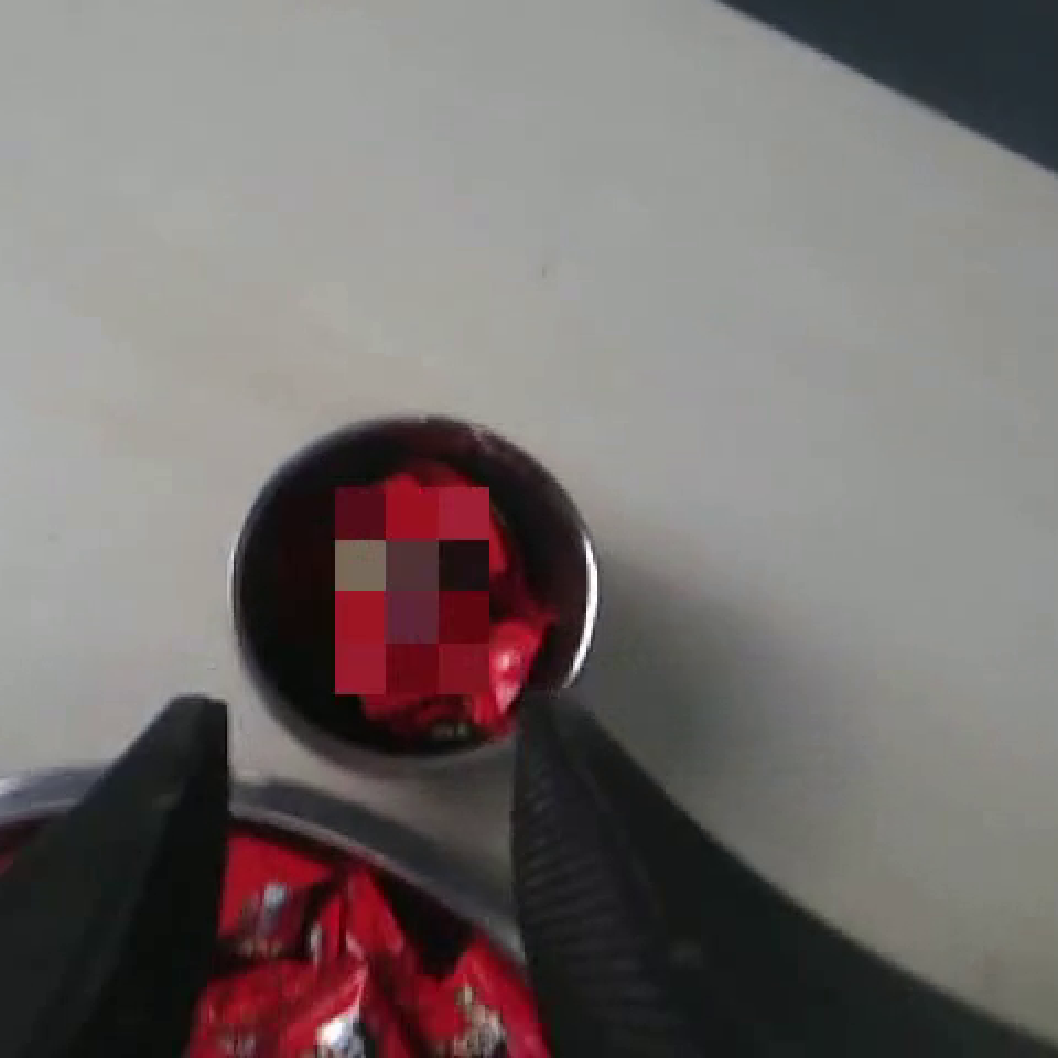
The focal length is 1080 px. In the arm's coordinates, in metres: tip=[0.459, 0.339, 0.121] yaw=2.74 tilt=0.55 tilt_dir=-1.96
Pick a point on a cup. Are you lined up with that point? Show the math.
Cup: at (258, 642)
Where the gripper would land: (369, 741)
Offset right in the image ≈ -0.020 m
Offset up in the image ≈ 0.016 m
Image right, in the arm's axes = (cos(yaw), sin(yaw)) = (cos(2.74), sin(2.74)) = (-0.920, 0.391)
Image up, in the arm's axes = (-sin(yaw), cos(yaw)) = (-0.391, -0.920)
Move = offset right * image right + offset up * image up = -0.020 * (-0.920, 0.391) + 0.016 * (-0.391, -0.920) = (0.012, -0.023) m
New position = tip + move = (0.459, 0.339) + (0.012, -0.023) = (0.471, 0.316) m
Distance to move = sqrt(0.012^2 + (-0.023)^2) = 0.026 m
Lined up (within 0.02 m)? 0.026 >= 0.02, so no
